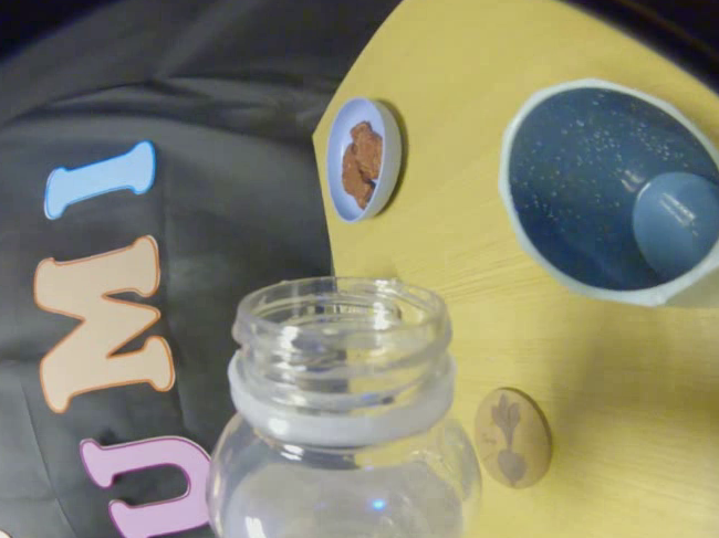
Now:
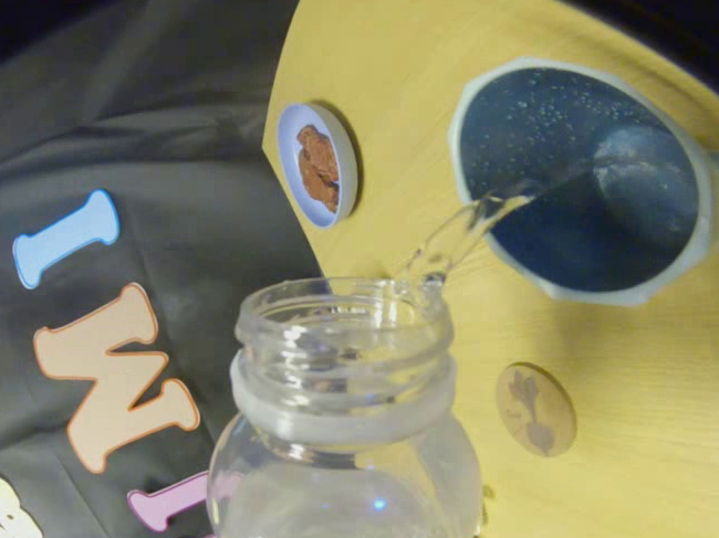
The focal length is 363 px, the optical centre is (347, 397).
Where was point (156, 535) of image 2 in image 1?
[98, 490]
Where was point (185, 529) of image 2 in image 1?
[129, 491]
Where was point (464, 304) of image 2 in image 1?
[462, 319]
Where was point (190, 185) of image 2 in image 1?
[235, 155]
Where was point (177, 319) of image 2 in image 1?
[180, 280]
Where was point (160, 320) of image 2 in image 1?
[164, 277]
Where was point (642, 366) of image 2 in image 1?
[625, 406]
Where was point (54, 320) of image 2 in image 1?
[62, 254]
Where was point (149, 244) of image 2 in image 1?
[176, 203]
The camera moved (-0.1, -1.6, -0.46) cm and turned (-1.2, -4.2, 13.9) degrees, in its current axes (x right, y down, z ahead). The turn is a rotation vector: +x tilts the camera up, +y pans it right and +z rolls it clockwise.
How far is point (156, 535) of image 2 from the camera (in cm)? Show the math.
In image 1: (98, 490)
Lens distortion: too large to triangulate
Depth ≈ 69.1 cm
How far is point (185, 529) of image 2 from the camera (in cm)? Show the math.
In image 1: (129, 491)
Lens distortion: too large to triangulate
Depth ≈ 70.4 cm
